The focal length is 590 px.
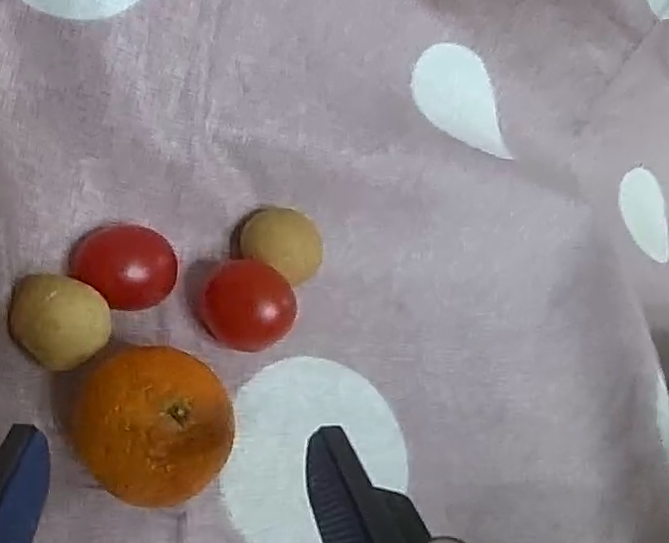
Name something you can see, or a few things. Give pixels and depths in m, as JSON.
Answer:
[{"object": "pink dotted cloth", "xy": [89, 97], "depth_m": 0.150}, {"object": "orange", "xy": [154, 426], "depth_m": 0.125}]

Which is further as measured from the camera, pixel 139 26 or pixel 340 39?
pixel 340 39

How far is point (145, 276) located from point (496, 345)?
0.145 m

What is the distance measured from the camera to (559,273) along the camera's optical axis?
0.842 ft

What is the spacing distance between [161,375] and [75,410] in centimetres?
2.3

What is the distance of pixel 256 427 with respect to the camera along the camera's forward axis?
172mm

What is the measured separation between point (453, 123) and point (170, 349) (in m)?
0.179

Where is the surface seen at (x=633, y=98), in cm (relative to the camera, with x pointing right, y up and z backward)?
(20.4, 11.1, -34.2)

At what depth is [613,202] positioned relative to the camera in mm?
360

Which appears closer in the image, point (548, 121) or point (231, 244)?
point (231, 244)

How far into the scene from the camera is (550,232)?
0.258 metres

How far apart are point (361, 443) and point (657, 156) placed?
339 mm

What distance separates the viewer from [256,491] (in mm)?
163

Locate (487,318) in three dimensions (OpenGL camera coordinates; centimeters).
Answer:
(6.4, -1.8, -23.7)

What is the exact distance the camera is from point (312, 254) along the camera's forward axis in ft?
0.631

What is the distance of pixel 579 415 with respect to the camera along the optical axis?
0.778 feet

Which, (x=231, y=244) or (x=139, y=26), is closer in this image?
(x=139, y=26)

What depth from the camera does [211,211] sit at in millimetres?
184
